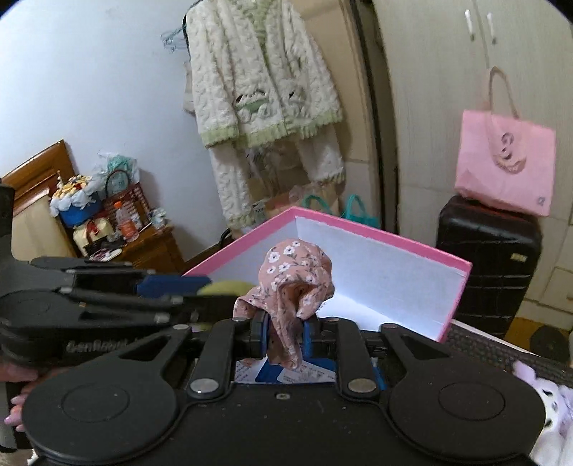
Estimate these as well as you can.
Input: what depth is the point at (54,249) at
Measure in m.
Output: 0.849 m
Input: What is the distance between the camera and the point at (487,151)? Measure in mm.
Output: 550 mm
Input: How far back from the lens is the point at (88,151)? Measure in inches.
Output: 38.3 in
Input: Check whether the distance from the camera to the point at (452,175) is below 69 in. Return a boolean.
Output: true
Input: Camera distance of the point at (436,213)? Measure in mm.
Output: 871 mm
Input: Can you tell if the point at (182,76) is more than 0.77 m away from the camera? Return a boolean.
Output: true
